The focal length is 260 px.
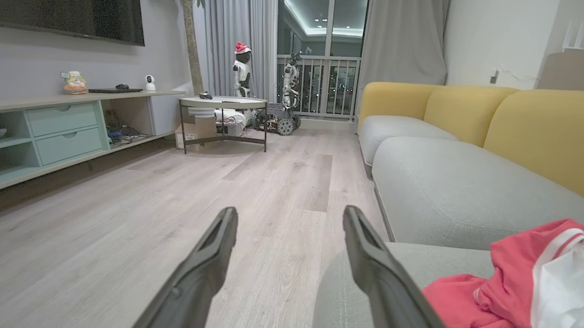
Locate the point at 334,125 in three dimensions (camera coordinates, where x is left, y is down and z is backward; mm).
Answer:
(-589, -527, -3744)

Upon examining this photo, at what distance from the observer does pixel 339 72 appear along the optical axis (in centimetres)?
374.1

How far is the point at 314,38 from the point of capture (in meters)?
3.74

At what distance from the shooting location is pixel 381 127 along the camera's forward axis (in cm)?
196.0

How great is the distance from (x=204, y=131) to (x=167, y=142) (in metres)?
0.53

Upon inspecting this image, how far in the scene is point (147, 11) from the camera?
94.67 inches

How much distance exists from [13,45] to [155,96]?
835mm

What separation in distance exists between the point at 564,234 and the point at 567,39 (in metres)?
1.96

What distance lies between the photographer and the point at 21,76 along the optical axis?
1484mm

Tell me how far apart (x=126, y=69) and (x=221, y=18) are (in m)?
1.69

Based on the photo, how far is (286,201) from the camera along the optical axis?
4.873 ft

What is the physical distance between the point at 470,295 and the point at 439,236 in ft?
1.45

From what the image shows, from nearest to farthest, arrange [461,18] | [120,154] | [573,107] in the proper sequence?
[573,107] → [120,154] → [461,18]

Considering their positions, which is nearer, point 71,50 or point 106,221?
point 106,221

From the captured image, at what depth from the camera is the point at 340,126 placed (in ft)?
12.23

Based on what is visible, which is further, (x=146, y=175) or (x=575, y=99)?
(x=146, y=175)

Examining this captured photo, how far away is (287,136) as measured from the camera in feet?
10.56

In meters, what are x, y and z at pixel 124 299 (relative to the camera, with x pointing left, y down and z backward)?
(0.505, 0.411, -0.778)

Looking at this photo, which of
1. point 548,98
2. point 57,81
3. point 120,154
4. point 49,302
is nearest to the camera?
point 49,302

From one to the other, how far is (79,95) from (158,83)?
995mm

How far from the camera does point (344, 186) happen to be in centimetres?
173.2

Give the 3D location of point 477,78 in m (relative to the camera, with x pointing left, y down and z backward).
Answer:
(-1.584, -0.730, -2.292)

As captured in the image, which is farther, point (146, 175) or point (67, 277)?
point (146, 175)
